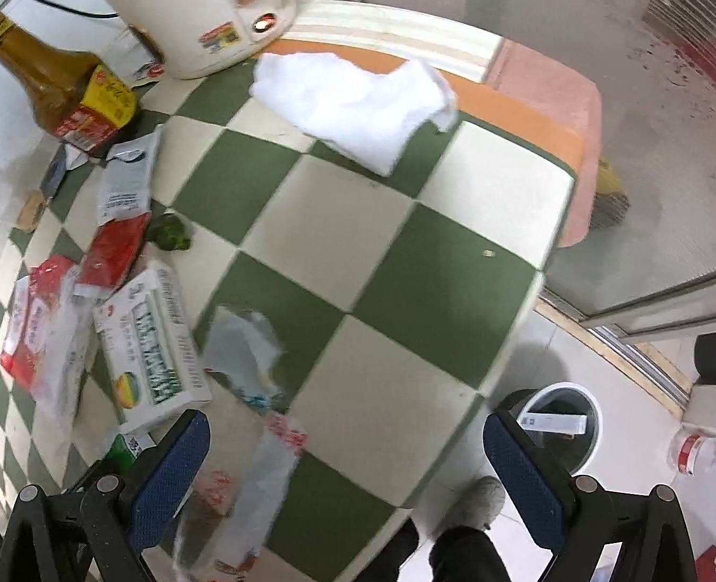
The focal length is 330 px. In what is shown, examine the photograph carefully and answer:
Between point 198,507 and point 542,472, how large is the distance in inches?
7.29

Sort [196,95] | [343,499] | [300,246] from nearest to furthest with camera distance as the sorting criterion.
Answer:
1. [343,499]
2. [300,246]
3. [196,95]

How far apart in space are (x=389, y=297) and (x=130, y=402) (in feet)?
0.547

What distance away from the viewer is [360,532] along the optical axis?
136mm

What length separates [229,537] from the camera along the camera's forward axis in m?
0.142

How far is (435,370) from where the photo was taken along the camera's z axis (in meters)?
0.149

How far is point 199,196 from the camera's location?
0.629ft

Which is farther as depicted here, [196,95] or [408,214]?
[196,95]

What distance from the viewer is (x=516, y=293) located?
15.1 cm

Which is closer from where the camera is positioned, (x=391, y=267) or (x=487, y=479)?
(x=391, y=267)

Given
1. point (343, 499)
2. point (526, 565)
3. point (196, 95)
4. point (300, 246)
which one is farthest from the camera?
point (526, 565)

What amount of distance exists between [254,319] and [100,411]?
148 millimetres

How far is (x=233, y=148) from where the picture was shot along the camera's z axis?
19.6 cm

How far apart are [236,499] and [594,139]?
38.3cm

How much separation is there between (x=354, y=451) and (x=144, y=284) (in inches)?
6.41

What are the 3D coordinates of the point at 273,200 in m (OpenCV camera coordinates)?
(-0.048, -0.052, 0.181)

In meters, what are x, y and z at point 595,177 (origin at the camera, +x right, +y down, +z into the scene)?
(0.248, -0.125, 0.265)

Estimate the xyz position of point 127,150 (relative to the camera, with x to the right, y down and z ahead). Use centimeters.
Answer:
(-20.1, -13.0, 22.0)

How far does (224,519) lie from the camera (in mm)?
145

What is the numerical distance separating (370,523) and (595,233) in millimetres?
641

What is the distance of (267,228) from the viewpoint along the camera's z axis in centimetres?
17.7

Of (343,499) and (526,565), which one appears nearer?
(343,499)

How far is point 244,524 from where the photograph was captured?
0.143m
